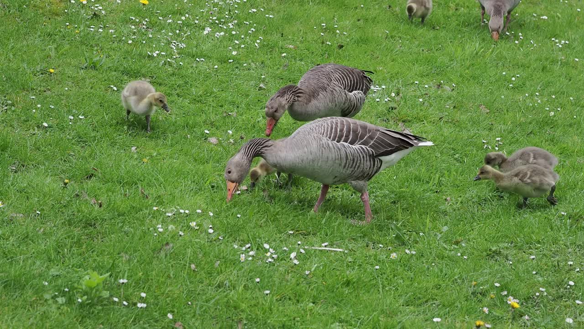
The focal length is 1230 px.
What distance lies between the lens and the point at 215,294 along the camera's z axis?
10.2m

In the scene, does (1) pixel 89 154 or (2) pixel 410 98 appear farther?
(2) pixel 410 98

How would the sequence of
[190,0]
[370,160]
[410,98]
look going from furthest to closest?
[190,0]
[410,98]
[370,160]

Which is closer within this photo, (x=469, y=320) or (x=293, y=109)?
(x=469, y=320)

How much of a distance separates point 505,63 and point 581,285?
11.0 metres

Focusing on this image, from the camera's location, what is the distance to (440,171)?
51.5 feet

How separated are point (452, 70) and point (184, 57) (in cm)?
472

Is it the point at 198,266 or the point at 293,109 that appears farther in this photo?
the point at 293,109

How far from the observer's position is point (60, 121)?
15273mm

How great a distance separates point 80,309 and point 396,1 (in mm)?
17482

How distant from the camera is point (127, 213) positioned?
12055 mm

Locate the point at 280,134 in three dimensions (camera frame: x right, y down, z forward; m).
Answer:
(-0.16, -0.42, 16.80)

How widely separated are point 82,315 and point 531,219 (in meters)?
6.10

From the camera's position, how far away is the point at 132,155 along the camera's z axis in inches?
571

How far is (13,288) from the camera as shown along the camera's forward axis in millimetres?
9578

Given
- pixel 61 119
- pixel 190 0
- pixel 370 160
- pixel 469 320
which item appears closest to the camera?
pixel 469 320

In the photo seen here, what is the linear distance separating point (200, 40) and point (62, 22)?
7.51ft

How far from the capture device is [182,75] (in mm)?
18687

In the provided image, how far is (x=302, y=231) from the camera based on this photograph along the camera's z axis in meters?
12.5

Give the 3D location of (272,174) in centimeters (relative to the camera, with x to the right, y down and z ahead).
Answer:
(-24, 13, 1503)

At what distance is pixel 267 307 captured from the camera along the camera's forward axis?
10008 millimetres

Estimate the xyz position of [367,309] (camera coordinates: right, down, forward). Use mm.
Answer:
(639, 1218, 10320)

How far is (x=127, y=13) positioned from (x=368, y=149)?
9587 mm
